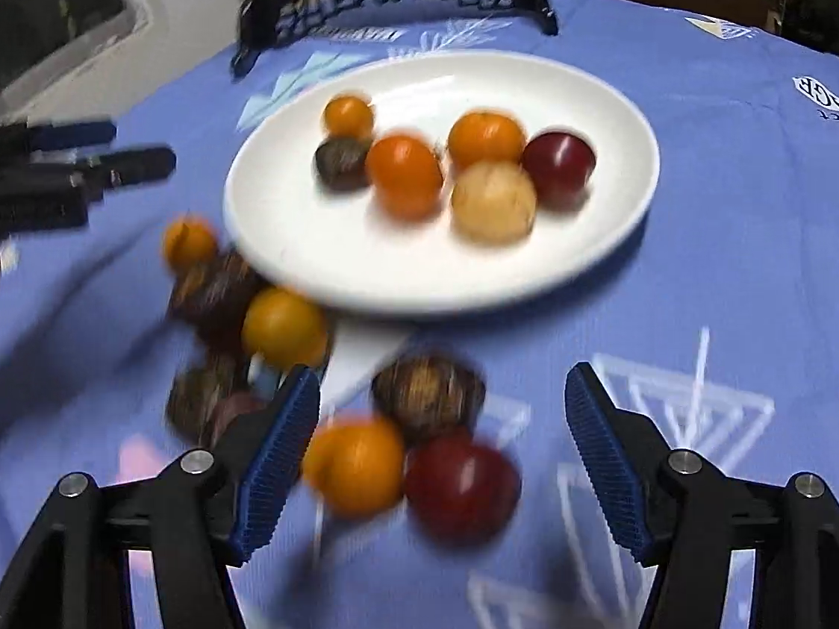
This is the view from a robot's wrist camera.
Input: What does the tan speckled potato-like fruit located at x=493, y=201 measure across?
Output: about 4.1 cm
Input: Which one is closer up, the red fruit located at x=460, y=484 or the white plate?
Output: the red fruit
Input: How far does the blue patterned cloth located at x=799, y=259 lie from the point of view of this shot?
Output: about 20.2 cm
